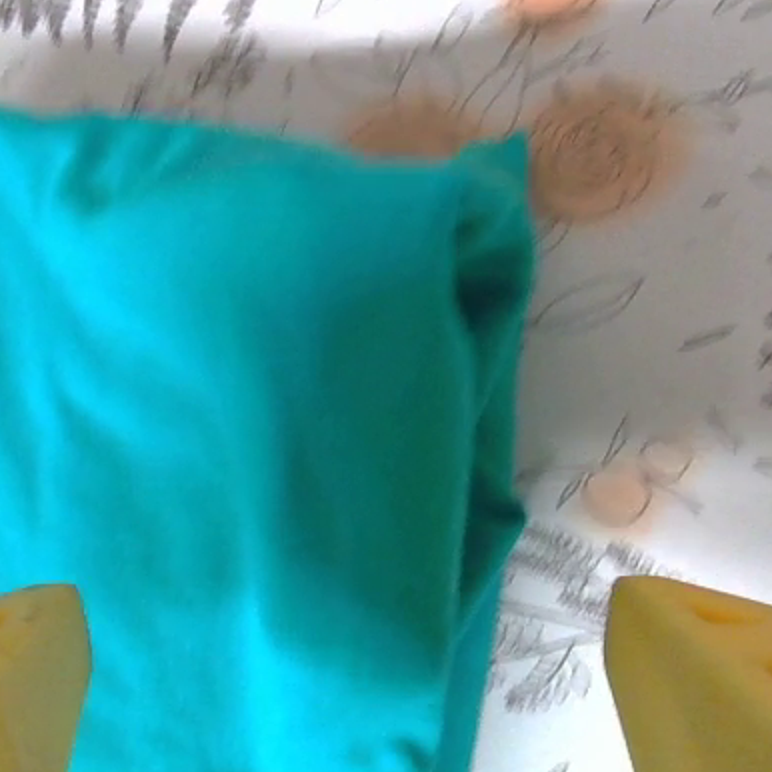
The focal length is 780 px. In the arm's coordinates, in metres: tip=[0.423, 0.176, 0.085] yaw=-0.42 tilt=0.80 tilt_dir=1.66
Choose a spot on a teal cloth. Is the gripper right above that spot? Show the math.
Teal cloth: pixel (183, 371)
Spot straight below the gripper: (425, 594)
Error right in the image ≈ -0.039 m
Error up in the image ≈ 0.036 m
Image right, in the arm's axes = (cos(yaw), sin(yaw)) = (cos(-0.42), sin(-0.42)) = (0.913, -0.408)
Image up, in the arm's axes = (-sin(yaw), cos(yaw)) = (0.408, 0.913)
Move = error right · image right + error up · image up = -0.039 · (0.913, -0.408) + 0.036 · (0.408, 0.913) = (-0.021, 0.049) m
New position = tip + move = (0.423, 0.176) + (-0.021, 0.049) = (0.402, 0.225) m
Distance to move = √((-0.021)² + 0.049²) = 0.053 m
Lined up (within 0.02 m)? 0.053 ≥ 0.02, so no
